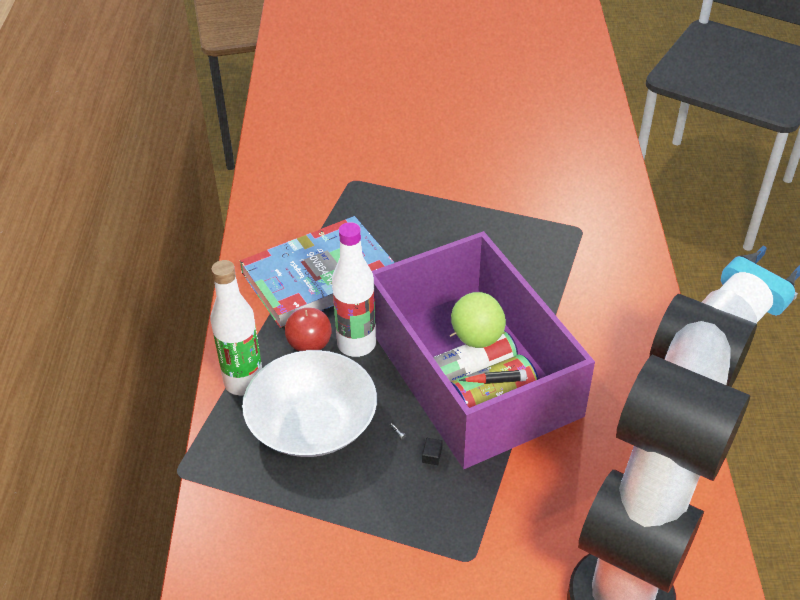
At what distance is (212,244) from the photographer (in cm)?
280.2

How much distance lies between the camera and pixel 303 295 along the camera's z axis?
162.2cm

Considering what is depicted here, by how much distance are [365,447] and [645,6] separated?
3.176 m

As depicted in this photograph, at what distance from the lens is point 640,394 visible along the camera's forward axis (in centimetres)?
105.9

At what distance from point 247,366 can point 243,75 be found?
8.291 ft

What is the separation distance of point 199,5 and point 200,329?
1.196 metres

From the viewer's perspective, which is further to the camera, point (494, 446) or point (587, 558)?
point (494, 446)

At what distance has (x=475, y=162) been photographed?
1902 millimetres

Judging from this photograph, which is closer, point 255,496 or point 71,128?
point 255,496

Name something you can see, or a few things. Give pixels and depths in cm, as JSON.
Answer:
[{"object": "block", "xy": [432, 451], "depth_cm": 141.9}, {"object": "book", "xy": [304, 270], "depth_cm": 166.2}]

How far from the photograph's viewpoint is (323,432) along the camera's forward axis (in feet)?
4.803

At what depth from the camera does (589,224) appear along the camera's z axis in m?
1.777

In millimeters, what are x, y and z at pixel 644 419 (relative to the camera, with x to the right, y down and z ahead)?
(250, 122, 1056)

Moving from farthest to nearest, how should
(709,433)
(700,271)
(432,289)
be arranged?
(700,271)
(432,289)
(709,433)

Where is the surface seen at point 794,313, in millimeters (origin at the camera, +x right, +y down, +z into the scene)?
(1118, 38, 2923)

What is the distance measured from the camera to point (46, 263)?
1.502m

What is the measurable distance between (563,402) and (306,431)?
14.33 inches

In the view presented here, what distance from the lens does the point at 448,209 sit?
5.933 ft
